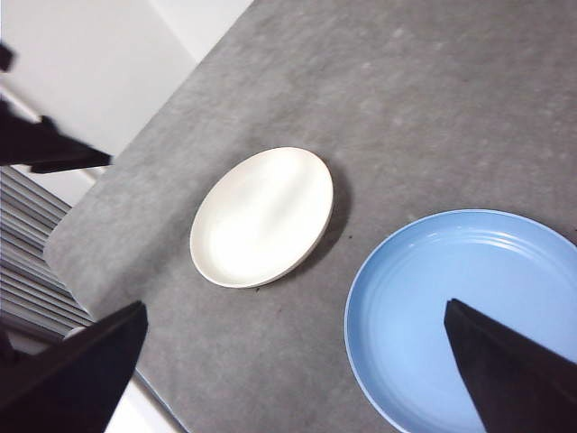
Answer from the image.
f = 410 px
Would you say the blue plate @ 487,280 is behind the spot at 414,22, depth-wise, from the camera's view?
no
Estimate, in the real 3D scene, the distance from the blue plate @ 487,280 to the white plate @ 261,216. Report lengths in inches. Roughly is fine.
about 11 in
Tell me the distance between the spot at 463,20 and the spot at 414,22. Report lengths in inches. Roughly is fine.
about 3 in
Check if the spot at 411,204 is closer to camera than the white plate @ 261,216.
yes
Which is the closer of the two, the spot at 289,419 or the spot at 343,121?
the spot at 289,419
